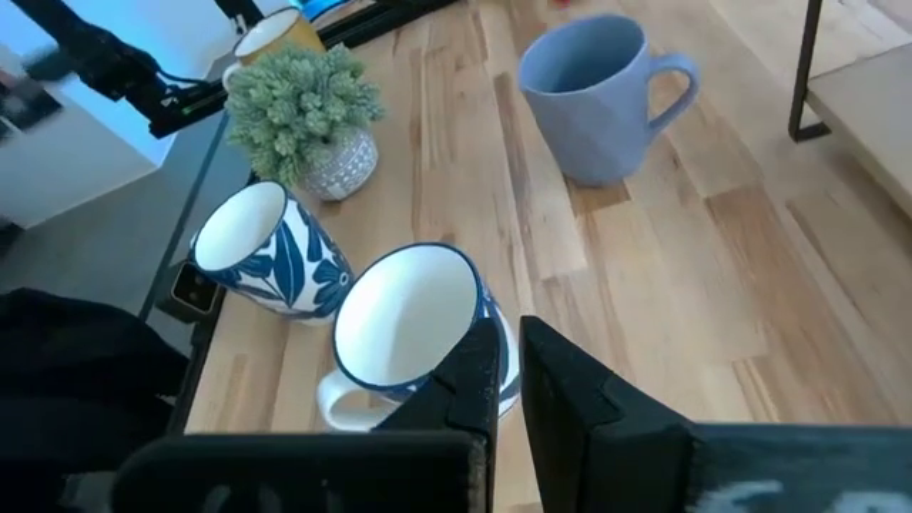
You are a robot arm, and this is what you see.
the blue-grey mug located at (590, 66) measured width (inches) ... 4
further back: the handle located at (676, 61) or the blue-grey mug located at (590, 66) ... blue-grey mug
the blue-grey mug located at (590, 66) ↔ the handle located at (676, 61) distance (inches) ... 3
